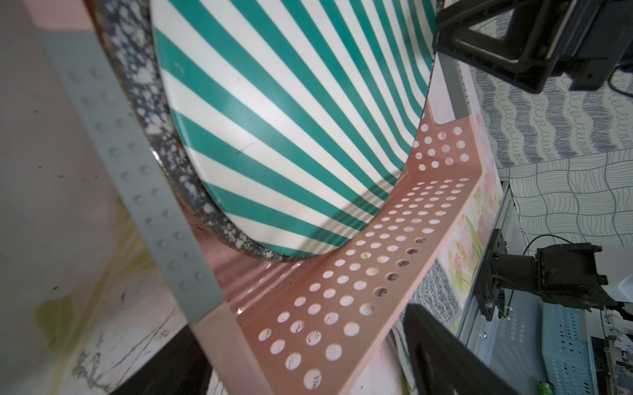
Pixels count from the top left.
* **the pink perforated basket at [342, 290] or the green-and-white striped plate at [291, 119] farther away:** The pink perforated basket.
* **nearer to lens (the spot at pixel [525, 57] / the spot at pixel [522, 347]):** The spot at pixel [525, 57].
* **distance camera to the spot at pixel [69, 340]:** 105 millimetres.
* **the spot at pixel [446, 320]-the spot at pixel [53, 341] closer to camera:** The spot at pixel [53, 341].
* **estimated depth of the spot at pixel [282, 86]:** 117 millimetres.
